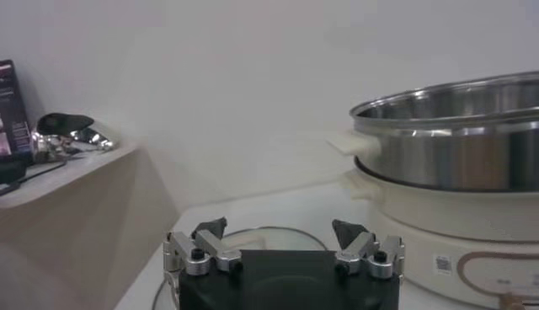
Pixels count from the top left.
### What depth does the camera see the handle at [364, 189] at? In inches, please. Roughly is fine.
Around 14 in.

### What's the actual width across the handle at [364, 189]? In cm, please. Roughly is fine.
I'd put it at 3 cm.

